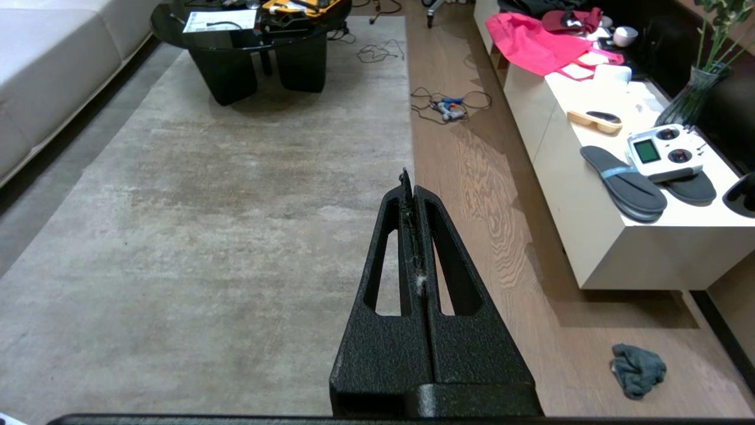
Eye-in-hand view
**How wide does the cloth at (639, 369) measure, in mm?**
131mm

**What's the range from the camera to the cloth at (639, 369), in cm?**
101.4cm

